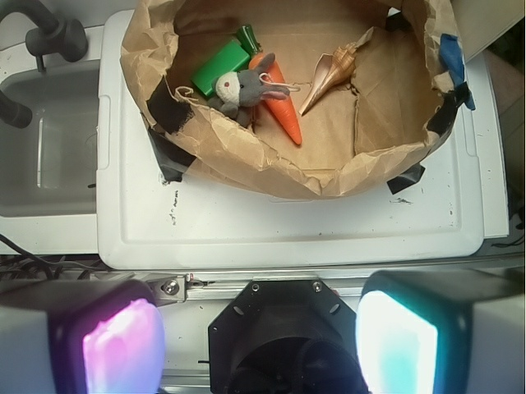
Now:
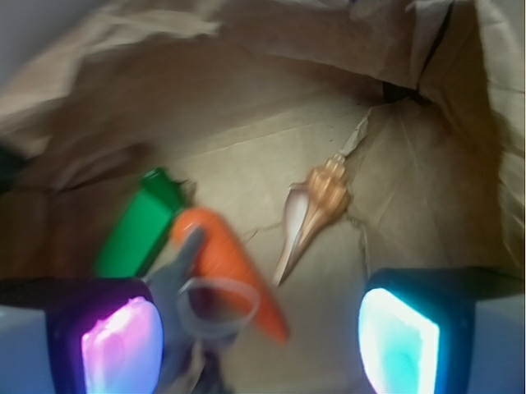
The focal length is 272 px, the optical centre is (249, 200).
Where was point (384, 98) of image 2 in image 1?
[385, 28]
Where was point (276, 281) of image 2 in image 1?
[300, 112]
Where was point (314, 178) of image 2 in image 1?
[338, 50]
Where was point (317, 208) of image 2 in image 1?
[336, 67]
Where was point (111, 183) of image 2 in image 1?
[208, 38]
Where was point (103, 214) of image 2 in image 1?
[198, 55]
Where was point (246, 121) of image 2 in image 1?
[302, 22]
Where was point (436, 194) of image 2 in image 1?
[403, 87]
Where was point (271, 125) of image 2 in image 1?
[316, 28]
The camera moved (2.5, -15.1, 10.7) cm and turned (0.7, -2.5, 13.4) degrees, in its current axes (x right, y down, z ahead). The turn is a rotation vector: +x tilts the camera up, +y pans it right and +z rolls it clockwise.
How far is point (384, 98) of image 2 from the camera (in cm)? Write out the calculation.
Match in image 1: (385, 28)
Lens distortion: too large to triangulate
Depth by eye ≈ 17.8 cm
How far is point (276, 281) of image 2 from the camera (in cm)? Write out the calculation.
Match in image 1: (300, 112)
Lens distortion: small
With the camera's turn undone = (300, 112) rotated by (-0.7, 2.5, -13.4) degrees = (290, 104)
Disparity in y = 104 - 281 = -177 px
Pixels from centre = 104 - 200 = -96 px
Depth = (focal length · move down - pixels from centre · move ahead) / disparity = (272 · (-15.1) - (-96) · 10.7) / (-177) = (-4107.2 - (-1027.2)) / (-177) = -3080 / (-177) = 17.4 cm
